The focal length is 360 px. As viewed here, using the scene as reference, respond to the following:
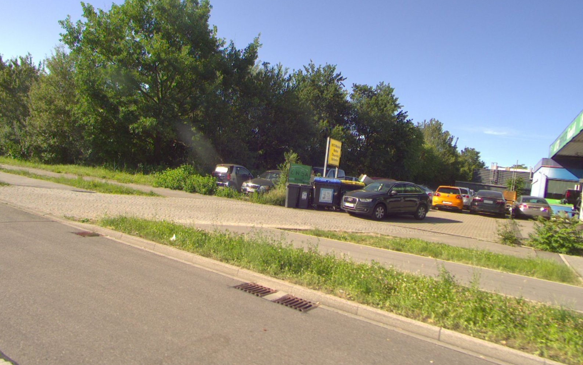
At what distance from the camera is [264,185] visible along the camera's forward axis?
708 inches

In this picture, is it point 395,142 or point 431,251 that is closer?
point 431,251

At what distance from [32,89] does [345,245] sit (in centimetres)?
2378

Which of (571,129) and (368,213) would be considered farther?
(571,129)

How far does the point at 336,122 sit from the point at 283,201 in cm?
2286

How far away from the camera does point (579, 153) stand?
1009 inches

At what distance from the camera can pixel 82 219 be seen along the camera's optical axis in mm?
8896

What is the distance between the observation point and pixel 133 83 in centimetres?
2132

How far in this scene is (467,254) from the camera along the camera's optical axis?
888 cm

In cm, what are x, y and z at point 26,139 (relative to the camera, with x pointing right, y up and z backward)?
(-1783, 277, -2375)

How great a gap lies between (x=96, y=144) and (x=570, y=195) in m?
30.5

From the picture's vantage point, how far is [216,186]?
17808mm

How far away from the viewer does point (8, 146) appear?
2355 cm

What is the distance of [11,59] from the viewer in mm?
27330

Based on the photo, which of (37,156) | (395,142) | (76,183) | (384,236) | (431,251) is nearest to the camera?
(431,251)

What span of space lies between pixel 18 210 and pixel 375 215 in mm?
11814

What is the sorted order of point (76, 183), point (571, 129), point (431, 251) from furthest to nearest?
point (571, 129), point (76, 183), point (431, 251)

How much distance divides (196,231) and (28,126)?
2145 centimetres

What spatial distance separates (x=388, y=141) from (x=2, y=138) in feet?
110

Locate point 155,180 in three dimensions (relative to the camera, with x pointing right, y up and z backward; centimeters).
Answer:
(-800, 14, -2108)

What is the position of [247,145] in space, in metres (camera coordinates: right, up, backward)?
(-3.09, 2.50, -25.37)

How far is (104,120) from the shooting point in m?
21.7

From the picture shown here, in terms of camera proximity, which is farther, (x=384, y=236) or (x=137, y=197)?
(x=137, y=197)
